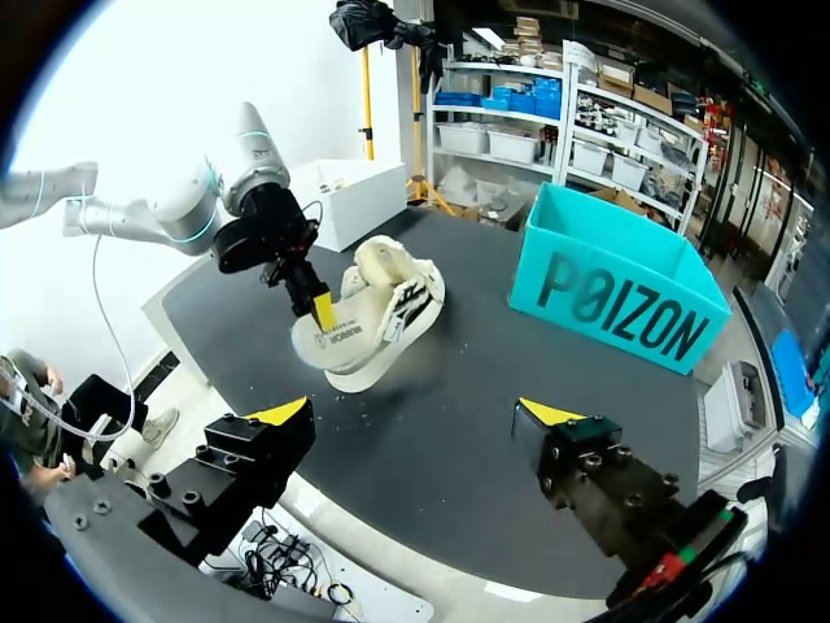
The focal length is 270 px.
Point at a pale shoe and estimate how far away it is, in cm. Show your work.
Position in the image: (378, 318)
Endpoints: (341, 289), (407, 345)
Size in the image = sqrt((407 - 341)**2 + (345 - 289)**2) = 87 px
Real size ~ 11.7 cm
Distance = focal length * real size / size in the image = 270 * 11.7 / 87 = 36.3 cm
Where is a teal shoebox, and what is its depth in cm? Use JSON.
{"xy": [623, 292], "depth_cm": 31.5}
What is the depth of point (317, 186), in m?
0.859
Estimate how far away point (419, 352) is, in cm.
38.6
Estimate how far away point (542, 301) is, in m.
0.406
